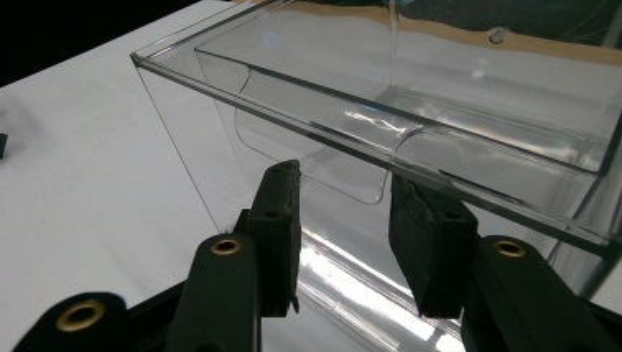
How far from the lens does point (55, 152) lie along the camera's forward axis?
306mm

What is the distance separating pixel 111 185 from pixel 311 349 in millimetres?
194

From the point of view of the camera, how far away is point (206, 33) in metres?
0.154

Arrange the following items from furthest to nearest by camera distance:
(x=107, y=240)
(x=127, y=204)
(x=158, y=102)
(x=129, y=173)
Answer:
(x=129, y=173) > (x=127, y=204) > (x=107, y=240) > (x=158, y=102)

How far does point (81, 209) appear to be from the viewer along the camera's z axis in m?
0.249

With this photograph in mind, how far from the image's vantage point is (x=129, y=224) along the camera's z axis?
0.232m

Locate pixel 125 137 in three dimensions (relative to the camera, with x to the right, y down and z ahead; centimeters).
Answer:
(-15.8, -3.3, 30.8)

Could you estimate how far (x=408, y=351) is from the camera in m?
0.154

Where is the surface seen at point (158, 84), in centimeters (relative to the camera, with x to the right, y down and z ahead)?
(-5.8, -3.5, 13.8)

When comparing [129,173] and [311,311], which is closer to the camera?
[311,311]

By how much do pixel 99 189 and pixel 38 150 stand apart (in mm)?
101

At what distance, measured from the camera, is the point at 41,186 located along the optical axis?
27.3cm

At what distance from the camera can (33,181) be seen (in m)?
0.279

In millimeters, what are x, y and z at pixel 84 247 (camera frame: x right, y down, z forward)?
(-140, 44, 222)

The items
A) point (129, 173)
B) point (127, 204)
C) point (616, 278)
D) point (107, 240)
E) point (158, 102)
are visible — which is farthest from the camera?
point (129, 173)

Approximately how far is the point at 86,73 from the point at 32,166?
0.173 meters

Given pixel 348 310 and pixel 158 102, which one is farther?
pixel 348 310

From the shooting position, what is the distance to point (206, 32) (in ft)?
0.505

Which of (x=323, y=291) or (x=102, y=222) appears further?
(x=102, y=222)

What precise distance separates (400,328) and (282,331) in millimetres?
55

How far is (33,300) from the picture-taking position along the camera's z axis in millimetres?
200

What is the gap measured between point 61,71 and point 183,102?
1.301ft

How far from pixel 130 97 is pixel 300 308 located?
11.50 inches
